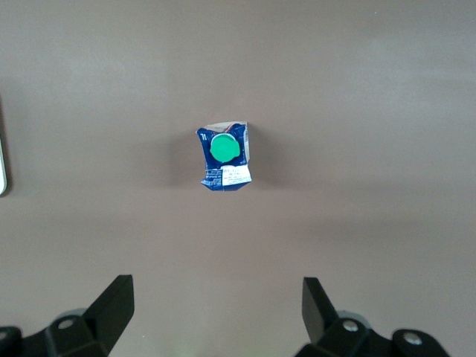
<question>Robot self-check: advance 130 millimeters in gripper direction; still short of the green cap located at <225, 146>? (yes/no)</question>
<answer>Yes</answer>
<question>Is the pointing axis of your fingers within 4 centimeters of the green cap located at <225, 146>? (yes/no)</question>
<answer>No</answer>
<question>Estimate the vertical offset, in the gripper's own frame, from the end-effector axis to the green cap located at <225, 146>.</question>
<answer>Up by 77 millimeters</answer>
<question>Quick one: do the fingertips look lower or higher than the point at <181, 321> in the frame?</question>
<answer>Higher</answer>
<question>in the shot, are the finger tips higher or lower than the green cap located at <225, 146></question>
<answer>Lower</answer>
